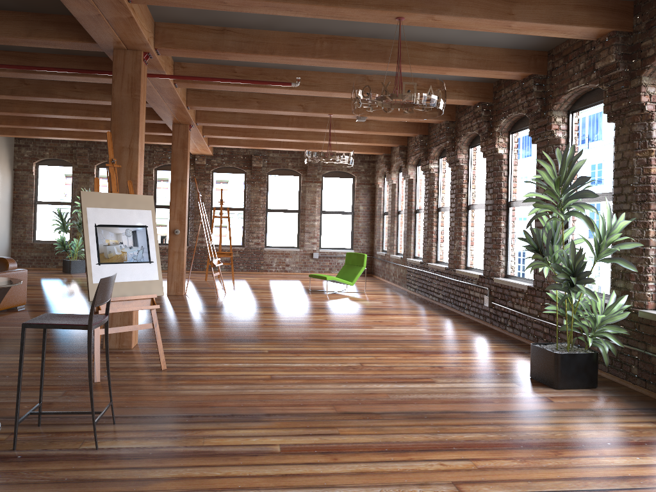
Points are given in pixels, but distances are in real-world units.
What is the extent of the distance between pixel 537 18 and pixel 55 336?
5923 mm

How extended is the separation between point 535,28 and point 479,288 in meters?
4.25

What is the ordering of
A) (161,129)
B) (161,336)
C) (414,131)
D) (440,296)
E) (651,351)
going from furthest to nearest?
(161,129) → (414,131) → (440,296) → (161,336) → (651,351)

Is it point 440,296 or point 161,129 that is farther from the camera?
point 161,129

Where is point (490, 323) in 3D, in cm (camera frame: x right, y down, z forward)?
(225, 143, 786)

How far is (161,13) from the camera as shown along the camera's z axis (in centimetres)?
563

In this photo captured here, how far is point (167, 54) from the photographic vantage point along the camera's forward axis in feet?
20.0

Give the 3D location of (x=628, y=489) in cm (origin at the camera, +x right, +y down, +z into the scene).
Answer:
(156, 141, 296)

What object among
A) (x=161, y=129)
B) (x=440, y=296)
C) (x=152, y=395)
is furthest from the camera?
(x=161, y=129)

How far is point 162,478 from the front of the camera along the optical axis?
2927 mm

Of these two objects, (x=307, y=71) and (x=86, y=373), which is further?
(x=307, y=71)

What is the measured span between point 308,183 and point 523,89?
30.1ft

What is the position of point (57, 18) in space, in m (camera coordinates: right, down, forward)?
(-2.74, -2.04, 5.76)

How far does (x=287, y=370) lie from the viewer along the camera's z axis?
5.17m

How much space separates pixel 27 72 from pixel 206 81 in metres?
2.33

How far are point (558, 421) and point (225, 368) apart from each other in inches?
111

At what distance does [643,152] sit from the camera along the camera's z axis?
4.95 m

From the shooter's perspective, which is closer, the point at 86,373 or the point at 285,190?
the point at 86,373

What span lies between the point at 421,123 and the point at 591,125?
4.99 meters

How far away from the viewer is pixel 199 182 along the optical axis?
15.0 meters

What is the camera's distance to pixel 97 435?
347cm

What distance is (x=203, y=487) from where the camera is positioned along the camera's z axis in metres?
2.83

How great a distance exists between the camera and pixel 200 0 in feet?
15.1
